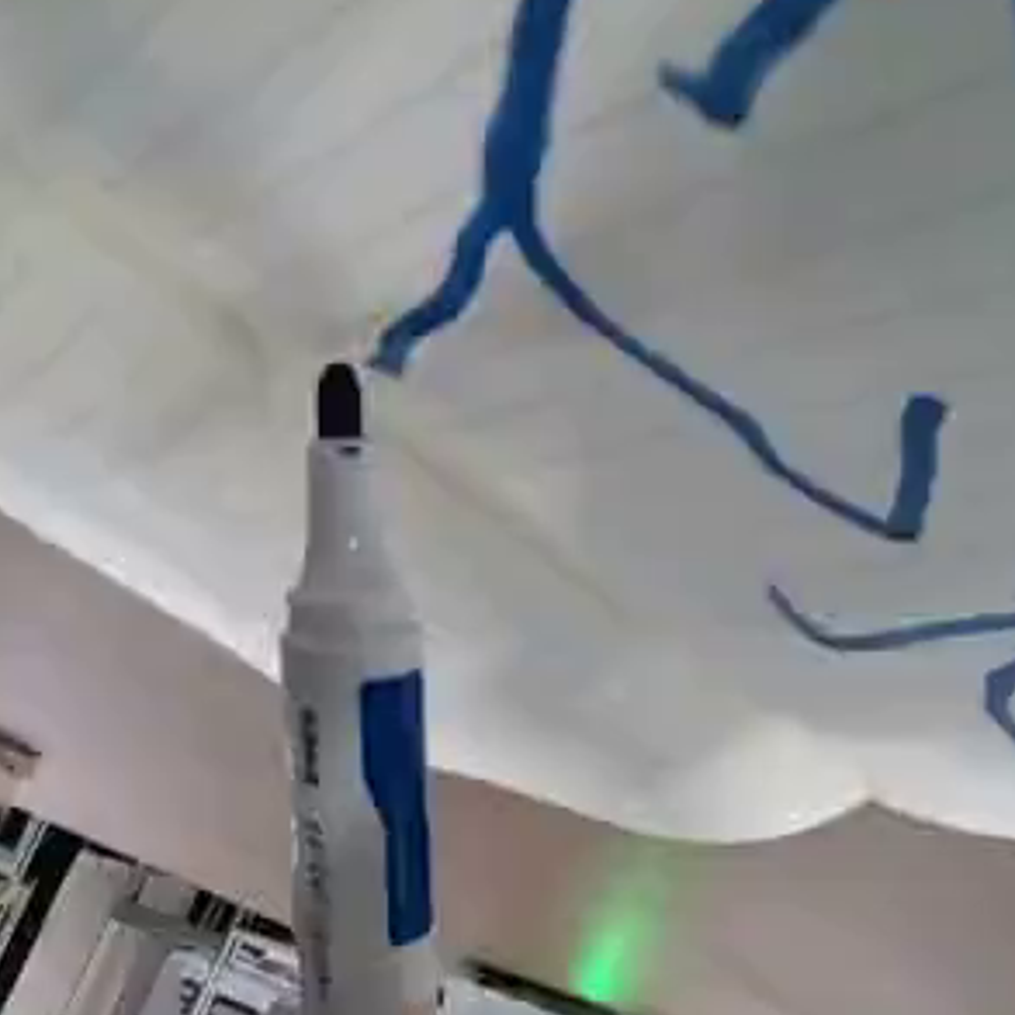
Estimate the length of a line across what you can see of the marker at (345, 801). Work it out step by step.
Physical size: about 1.2 cm
Endpoints: (296, 804), (424, 797)
Apparent size = sqrt((424 - 296)^2 + (804 - 797)^2) = 128 px
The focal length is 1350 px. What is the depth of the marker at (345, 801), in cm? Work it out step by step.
Distance from the camera = focal length * physical size / apparent size = 1350 * 1.2 / 128 = 12.7 cm
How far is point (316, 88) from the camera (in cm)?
9.9
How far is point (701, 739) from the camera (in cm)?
20.1
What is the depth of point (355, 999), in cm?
13.1
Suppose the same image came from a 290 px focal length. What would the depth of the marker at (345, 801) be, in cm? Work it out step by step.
Distance from the camera = focal length * physical size / apparent size = 290 * 1.2 / 128 = 2.7 cm
